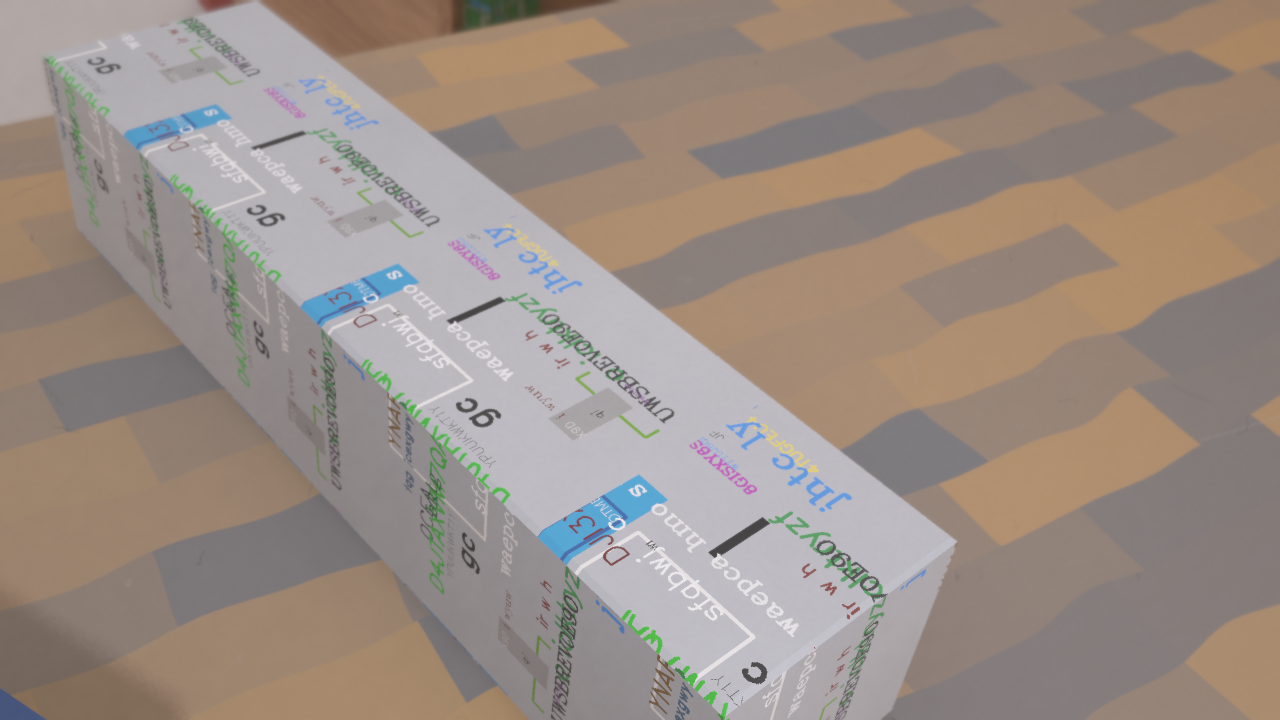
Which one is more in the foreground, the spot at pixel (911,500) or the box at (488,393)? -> the box at (488,393)
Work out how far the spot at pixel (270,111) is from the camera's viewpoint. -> 9.4 inches
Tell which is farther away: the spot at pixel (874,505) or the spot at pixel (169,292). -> the spot at pixel (169,292)
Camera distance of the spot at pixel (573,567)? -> 6.6 inches
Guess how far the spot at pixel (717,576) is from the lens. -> 6.6 inches
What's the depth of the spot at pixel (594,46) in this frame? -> 13.9 inches
